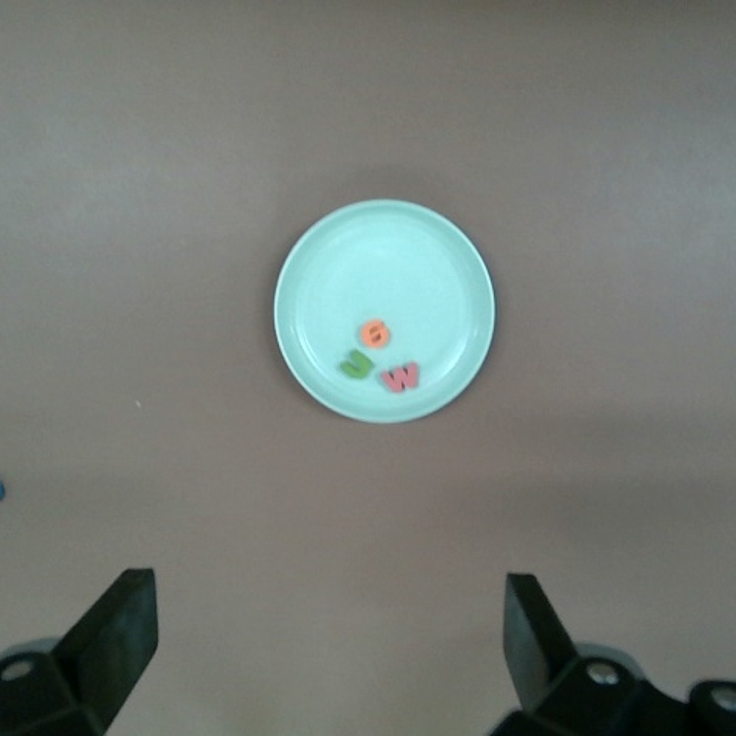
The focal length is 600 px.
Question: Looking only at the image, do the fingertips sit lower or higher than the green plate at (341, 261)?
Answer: lower

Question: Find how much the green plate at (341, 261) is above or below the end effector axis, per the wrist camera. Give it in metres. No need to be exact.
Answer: 0.11 up

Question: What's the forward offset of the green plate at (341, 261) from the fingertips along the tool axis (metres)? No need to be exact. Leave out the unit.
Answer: 0.40

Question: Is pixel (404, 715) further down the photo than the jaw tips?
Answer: yes

